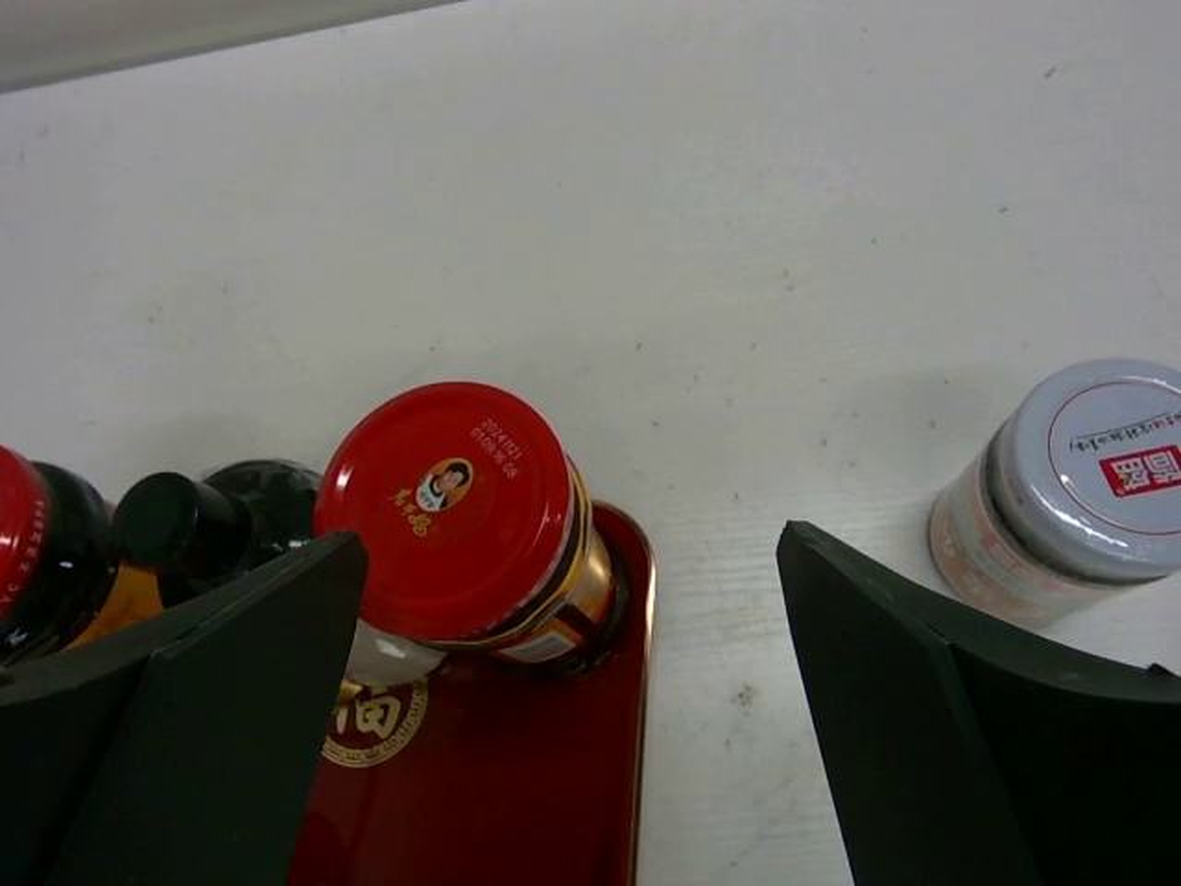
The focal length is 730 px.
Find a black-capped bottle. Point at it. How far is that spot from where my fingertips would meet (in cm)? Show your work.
Where the fingertips would meet: pixel (569, 543), depth: about 14.9 cm
Black-capped bottle: pixel (198, 534), depth: about 17.9 cm
Forward = object depth - fingertip depth = 17.9 - 14.9 = 3.0 cm
Right of the fingertips: about -9.3 cm
Down from the fingertips: about 0.2 cm
Distance = sqrt(forward^2 + right^2 + down^2) = sqrt(3.0^2 + (-9.3)^2 + 0.2^2) = 9.8 cm
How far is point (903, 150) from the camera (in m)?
0.36
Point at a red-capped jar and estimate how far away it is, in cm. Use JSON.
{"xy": [462, 493], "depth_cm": 17.5}
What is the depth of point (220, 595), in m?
0.10
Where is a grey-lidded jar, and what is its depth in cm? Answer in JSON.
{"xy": [1060, 517], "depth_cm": 19.2}
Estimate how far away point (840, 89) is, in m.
0.38
